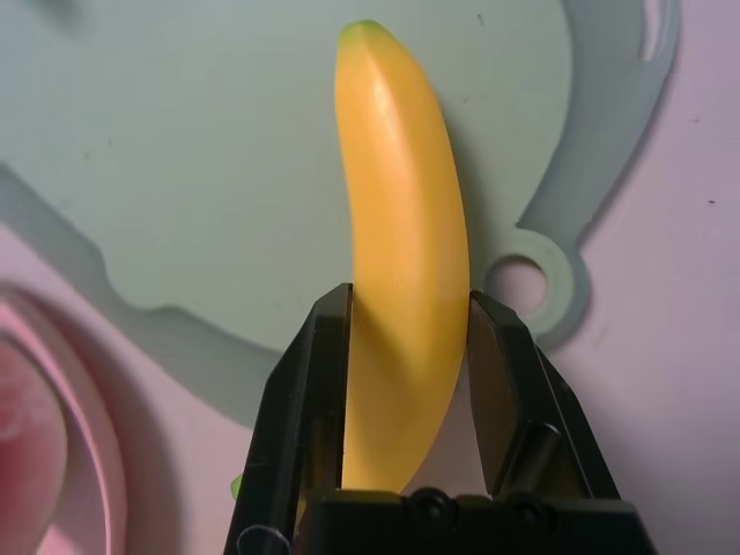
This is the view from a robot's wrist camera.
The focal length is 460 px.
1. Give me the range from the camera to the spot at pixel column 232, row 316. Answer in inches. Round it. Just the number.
7
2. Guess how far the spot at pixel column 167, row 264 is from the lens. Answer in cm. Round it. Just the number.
19
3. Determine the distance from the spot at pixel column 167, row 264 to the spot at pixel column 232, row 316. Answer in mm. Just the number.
36
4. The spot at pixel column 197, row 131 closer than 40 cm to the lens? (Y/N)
Y
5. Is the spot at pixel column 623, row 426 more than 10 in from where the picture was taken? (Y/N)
N
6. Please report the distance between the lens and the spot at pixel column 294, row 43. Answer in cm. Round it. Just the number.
16
